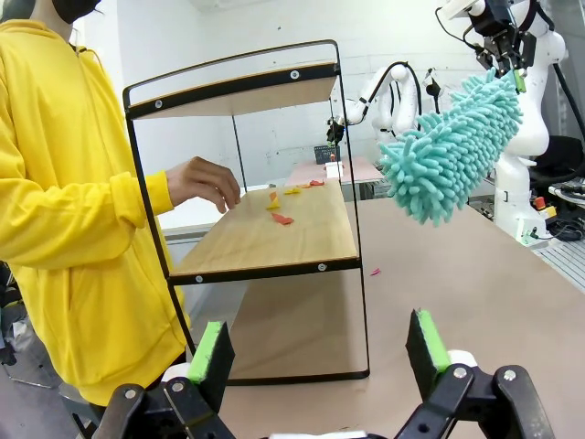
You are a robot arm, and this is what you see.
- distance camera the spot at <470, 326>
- 40.9 centimeters or so.
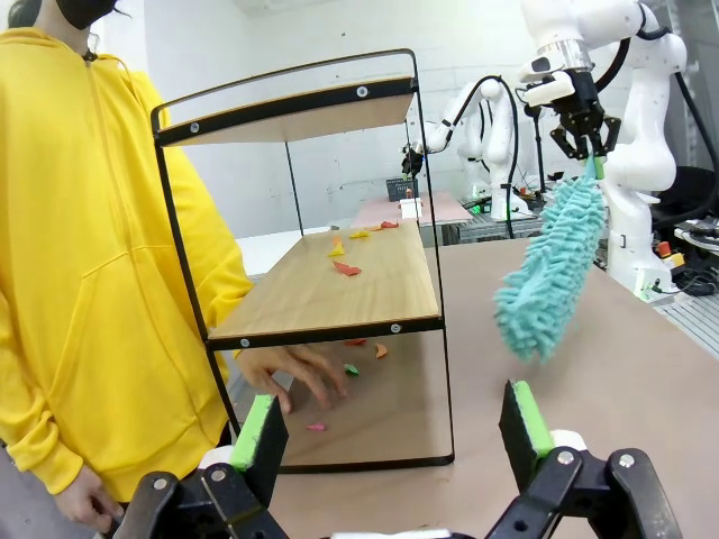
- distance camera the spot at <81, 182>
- 36.3 centimeters or so.
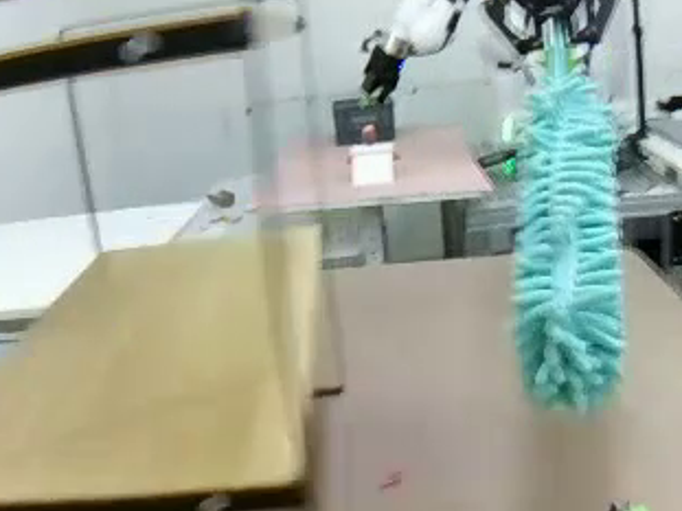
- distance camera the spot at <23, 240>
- 149.1 centimeters or so.
